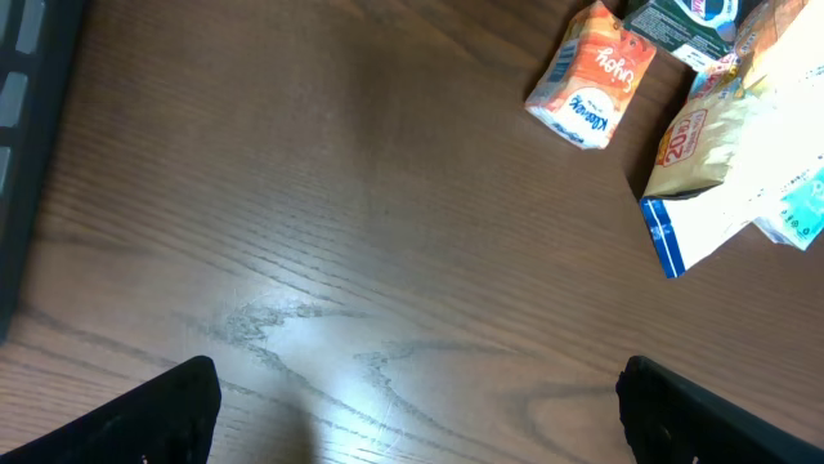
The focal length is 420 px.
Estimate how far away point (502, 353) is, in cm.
30.3
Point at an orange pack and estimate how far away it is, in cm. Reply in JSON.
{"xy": [580, 98], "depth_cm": 24.6}
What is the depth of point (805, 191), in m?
0.282
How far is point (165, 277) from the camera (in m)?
0.260
